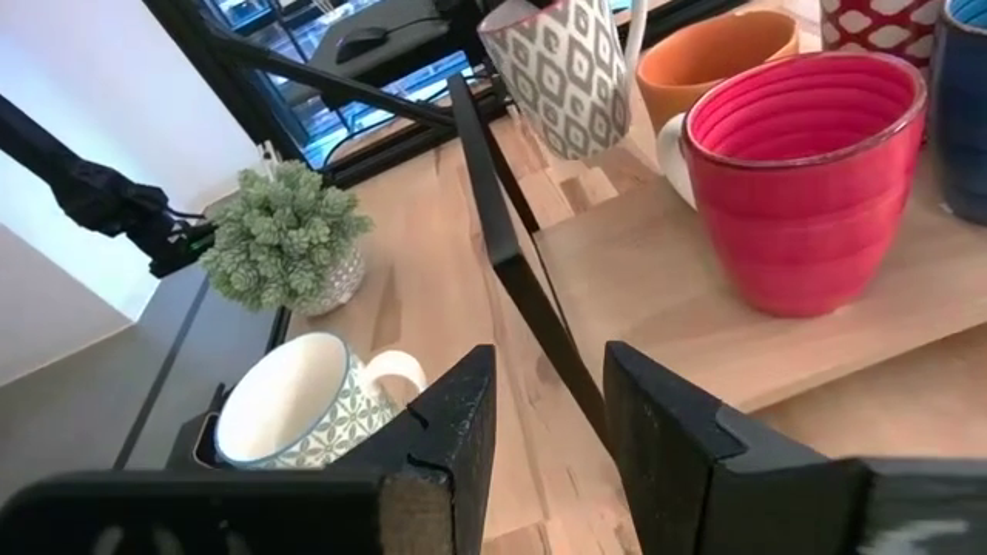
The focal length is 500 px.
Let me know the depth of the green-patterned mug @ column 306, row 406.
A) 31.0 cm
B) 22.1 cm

A) 31.0 cm

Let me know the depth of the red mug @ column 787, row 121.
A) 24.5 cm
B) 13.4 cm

A) 24.5 cm

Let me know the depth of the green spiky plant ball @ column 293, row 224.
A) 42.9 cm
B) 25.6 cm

A) 42.9 cm

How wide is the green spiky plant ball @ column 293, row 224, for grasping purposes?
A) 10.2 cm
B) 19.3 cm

A) 10.2 cm

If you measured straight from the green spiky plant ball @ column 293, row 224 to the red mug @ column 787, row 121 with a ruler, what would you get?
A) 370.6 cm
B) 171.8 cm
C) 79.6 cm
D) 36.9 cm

D) 36.9 cm

